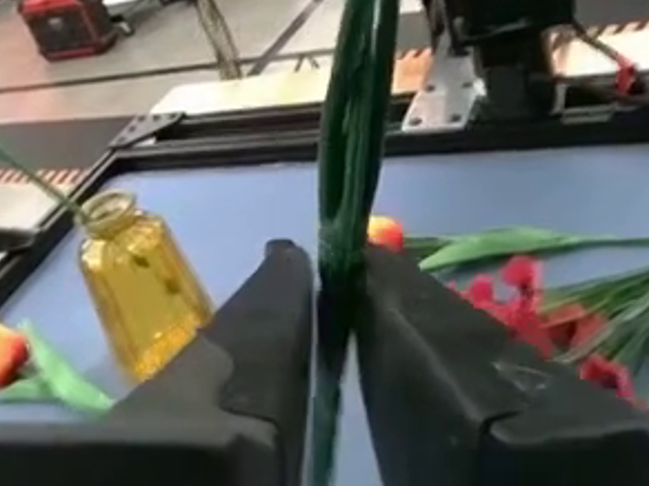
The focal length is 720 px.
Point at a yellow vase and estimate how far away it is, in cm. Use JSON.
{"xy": [150, 294], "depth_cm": 40.2}
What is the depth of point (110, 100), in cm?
339.7
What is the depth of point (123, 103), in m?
3.319
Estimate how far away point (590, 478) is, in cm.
4.1
